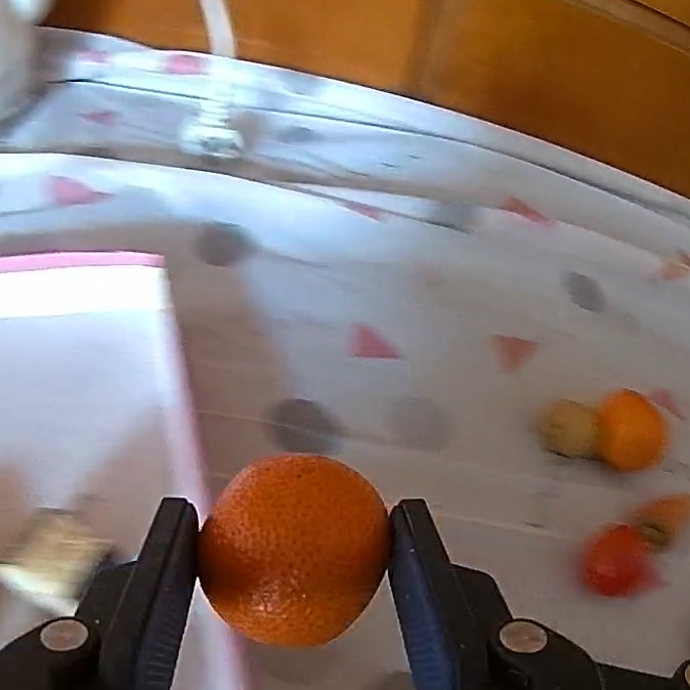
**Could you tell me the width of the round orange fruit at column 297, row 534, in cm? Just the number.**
3.2

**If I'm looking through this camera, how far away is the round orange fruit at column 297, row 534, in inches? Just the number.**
4.0

